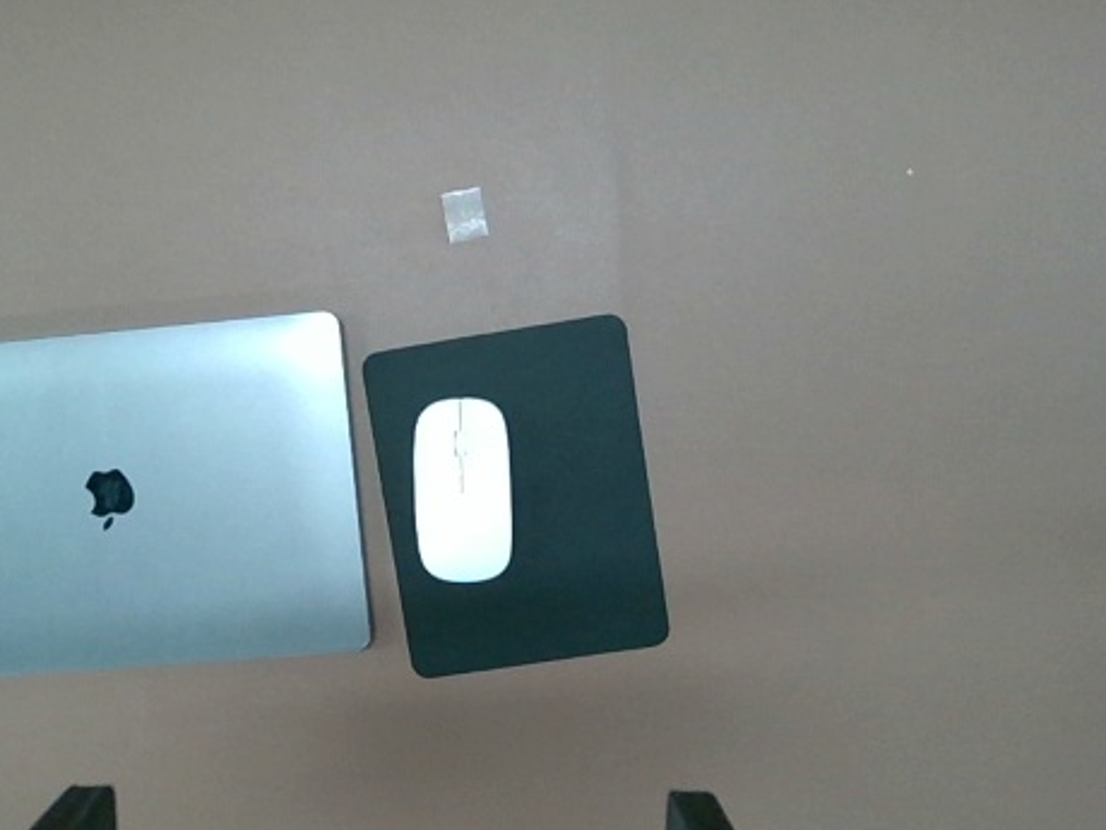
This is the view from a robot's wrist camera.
Query: Which is bigger in real life, the silver laptop or the mouse?
Result: the silver laptop
Query: If the silver laptop were picked up and set down at the mouse, which way would it have moved across the image: left or right?
Result: right
